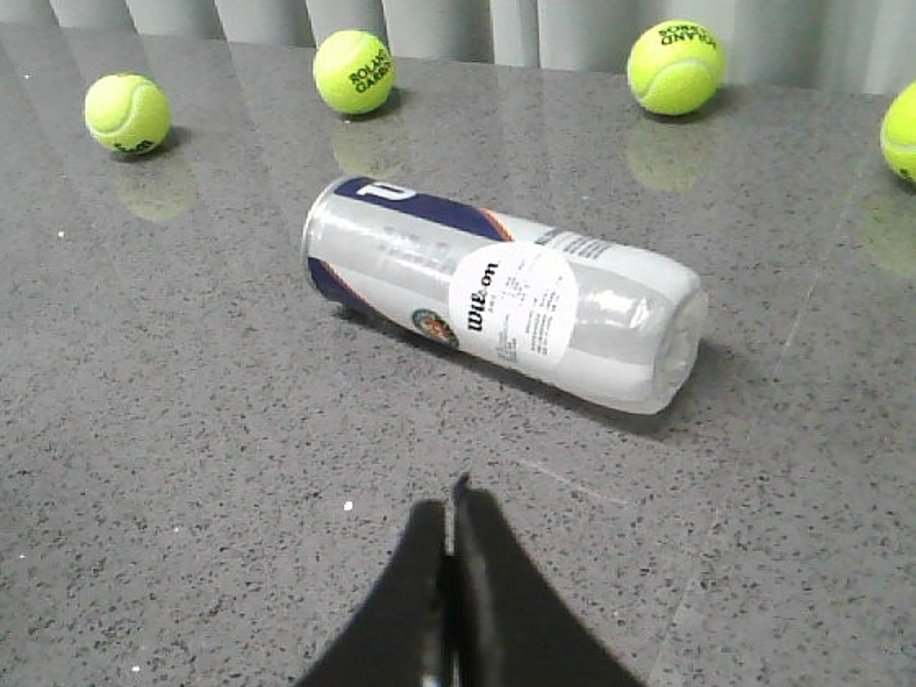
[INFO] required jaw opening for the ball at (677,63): 68 mm
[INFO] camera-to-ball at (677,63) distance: 576 mm
